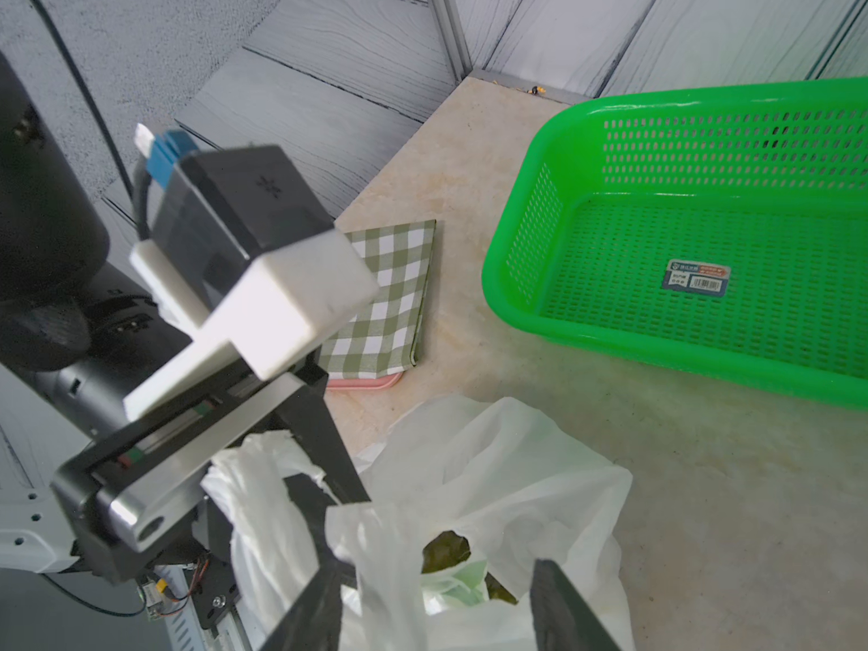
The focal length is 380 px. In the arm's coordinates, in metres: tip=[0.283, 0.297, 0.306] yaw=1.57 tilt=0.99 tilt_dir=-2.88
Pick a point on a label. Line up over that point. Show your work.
Label: pixel (690, 277)
Where the gripper would land: (557, 566)
Error right in the picture ≈ 0.161 m
Error up in the picture ≈ 0.243 m
Picture right, in the arm's axes = (cos(yaw), sin(yaw)) = (cos(1.57), sin(1.57)) = (0.001, 1.000)
Picture up, in the arm's axes = (-sin(yaw), cos(yaw)) = (-1.000, 0.001)
Move = error right × picture right + error up × picture up = 0.161 × (0.001, 1.000) + 0.243 × (-1.000, 0.001) = (-0.243, 0.161) m
New position = tip + move = (0.283, 0.297) + (-0.243, 0.161) = (0.040, 0.458) m
Length of the move = √((-0.243)² + 0.161²) = 0.291 m
Lined up already (within 0.02 m)? 0.291 ≥ 0.02, so no
